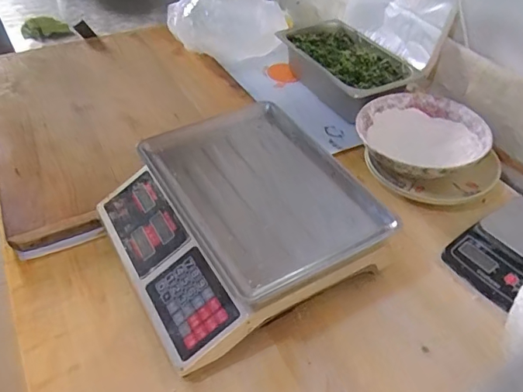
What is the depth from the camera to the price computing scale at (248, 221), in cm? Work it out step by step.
Edges: (162, 344), (395, 215)
Real span across the view ≈ 38.0 cm
Apparent span = sqrt((395 - 162)^2 + (344 - 215)^2) = 266 px
Focal length ≈ 480 px
Depth = focal length * real span / apparent span = 480 * 38.0 / 266 = 68.6 cm
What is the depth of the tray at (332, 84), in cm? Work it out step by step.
Edges: (275, 34), (419, 76)
Real span across the view ≈ 32.1 cm
Apparent span = sqrt((419 - 275)^2 + (76 - 34)^2) = 150 px
Depth = focal length * real span / apparent span = 480 * 32.1 / 150 = 102.7 cm
